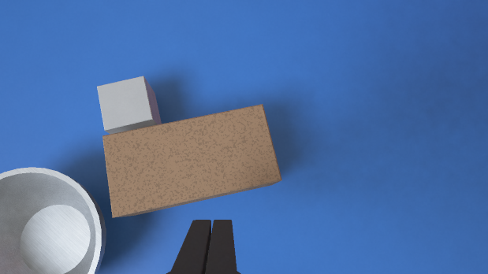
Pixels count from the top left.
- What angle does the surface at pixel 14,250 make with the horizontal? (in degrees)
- Approx. 40°.
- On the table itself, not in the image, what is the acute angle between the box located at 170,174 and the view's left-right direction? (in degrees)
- Approx. 13°.
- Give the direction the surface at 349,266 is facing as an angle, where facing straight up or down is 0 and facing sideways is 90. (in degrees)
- Approx. 0°.
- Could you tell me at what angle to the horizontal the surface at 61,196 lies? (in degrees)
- Approx. 45°.
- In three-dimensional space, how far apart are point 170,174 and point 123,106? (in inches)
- Approx. 2.1 inches.
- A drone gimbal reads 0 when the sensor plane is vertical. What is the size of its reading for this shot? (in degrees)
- Approx. 76°.
